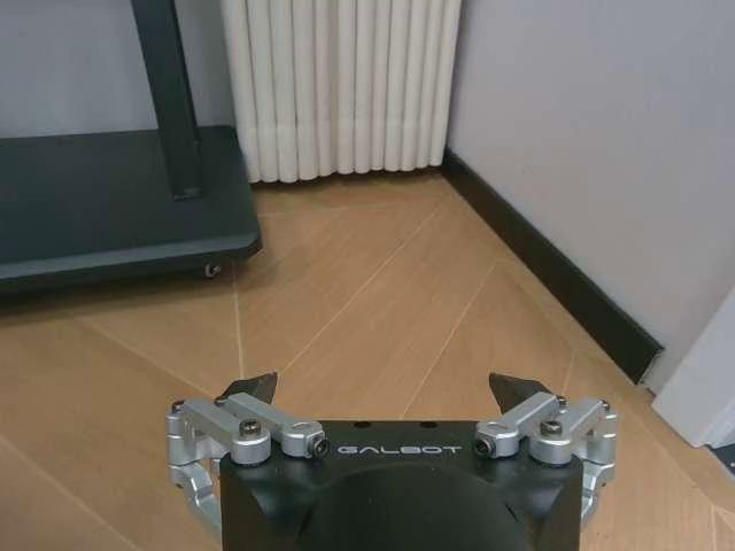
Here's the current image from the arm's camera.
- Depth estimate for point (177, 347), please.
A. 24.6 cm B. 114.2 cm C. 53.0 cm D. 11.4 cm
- C
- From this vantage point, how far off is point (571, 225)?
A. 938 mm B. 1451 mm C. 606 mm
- C
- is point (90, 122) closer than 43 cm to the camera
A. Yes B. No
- B
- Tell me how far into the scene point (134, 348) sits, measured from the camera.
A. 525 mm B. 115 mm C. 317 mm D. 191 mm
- A
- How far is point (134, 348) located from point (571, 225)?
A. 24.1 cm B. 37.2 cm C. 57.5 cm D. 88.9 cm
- C
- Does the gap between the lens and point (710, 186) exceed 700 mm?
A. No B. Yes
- A
